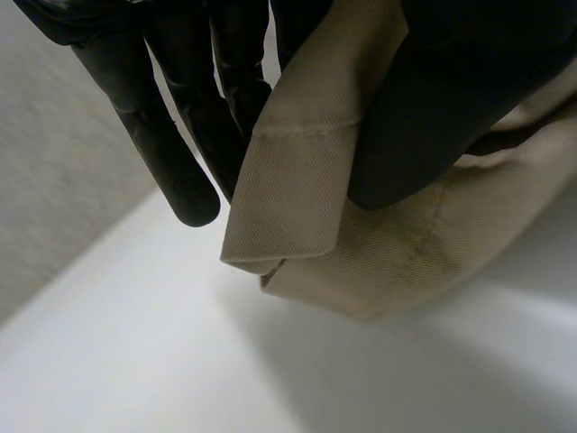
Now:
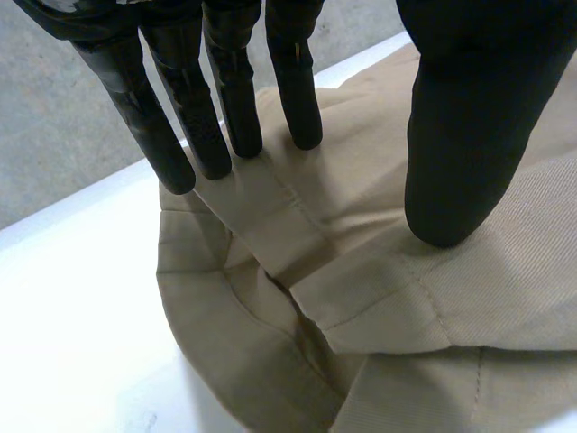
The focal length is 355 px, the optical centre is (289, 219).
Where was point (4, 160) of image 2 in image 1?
out of view
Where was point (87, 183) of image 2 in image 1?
[57, 273]
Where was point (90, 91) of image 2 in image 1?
[31, 174]
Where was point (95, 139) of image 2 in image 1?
[51, 223]
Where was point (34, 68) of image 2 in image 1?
out of view
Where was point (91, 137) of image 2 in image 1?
[47, 223]
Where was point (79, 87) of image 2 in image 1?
[18, 173]
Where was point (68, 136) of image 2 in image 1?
[20, 229]
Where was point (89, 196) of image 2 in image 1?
[60, 290]
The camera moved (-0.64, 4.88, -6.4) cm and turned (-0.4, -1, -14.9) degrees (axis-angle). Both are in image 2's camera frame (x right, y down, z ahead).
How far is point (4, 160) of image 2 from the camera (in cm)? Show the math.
Match in image 1: out of view, so can't triangulate
Depth ≈ 55.4 cm
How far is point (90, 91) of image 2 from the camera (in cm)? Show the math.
Match in image 1: (31, 174)
Lens distortion: small
Without the rotation = (31, 174) rotated by (0.4, 1, 14.9) degrees = (60, 109)
Shift in x = 60 − 90 = -30 px
Pixels from centre = 60 − 289 = -229 px
Depth = (focal length × move right − pixels from centre × move ahead) ÷ shift = (355 × (-0.64) − (-229) × (-6.4)) ÷ (-30) = (-227.2 − 1465.6) ÷ (-30) = -1692.8 ÷ (-30) = 56.4 cm
